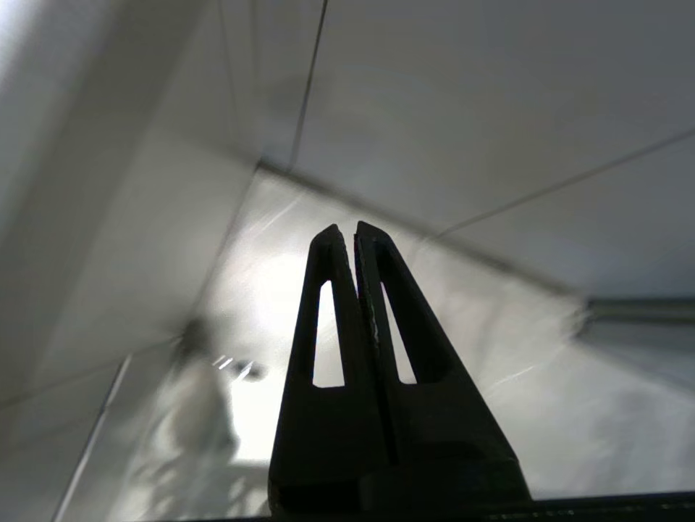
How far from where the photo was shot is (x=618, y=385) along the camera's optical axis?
42.02 inches

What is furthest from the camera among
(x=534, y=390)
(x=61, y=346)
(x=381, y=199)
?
(x=534, y=390)

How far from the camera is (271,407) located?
932 mm

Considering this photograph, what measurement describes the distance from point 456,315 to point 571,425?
0.355m

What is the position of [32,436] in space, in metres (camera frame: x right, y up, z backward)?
(-0.235, -0.130, -0.328)

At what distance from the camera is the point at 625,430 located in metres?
1.077

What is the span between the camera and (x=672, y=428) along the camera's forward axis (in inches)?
43.22

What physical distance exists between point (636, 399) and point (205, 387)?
957 mm

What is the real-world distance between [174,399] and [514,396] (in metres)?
0.718

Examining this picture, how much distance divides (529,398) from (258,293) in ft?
2.075

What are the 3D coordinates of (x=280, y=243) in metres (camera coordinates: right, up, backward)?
(-0.145, 0.036, -0.979)

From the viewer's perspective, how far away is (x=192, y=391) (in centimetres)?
90.6

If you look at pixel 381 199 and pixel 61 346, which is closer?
pixel 61 346

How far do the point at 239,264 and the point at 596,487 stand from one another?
3.017 ft

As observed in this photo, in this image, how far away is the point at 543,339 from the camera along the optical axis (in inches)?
42.00

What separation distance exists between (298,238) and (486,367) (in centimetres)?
49.4

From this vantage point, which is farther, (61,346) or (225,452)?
(225,452)

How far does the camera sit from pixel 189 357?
91.8 centimetres

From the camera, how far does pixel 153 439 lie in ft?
2.893

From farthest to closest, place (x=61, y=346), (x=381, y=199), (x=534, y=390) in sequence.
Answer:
(x=534, y=390), (x=381, y=199), (x=61, y=346)

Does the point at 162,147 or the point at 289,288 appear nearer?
the point at 162,147

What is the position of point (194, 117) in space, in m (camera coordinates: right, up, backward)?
(-0.129, 0.120, -0.384)

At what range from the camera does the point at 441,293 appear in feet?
3.361
